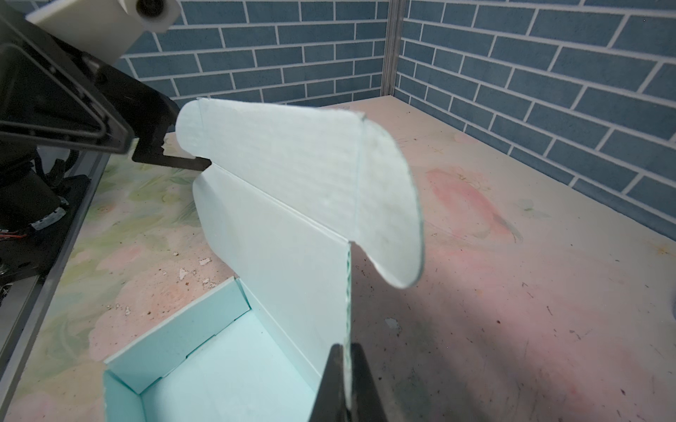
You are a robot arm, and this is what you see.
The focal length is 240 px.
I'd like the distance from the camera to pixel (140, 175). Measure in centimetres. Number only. 41.5
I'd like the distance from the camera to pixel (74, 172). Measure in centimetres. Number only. 41.7
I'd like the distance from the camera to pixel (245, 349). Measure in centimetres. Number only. 21.6
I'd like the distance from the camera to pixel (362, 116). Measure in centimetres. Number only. 6.6
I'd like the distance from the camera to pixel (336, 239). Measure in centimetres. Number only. 9.0
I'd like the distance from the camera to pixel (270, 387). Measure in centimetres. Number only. 19.5
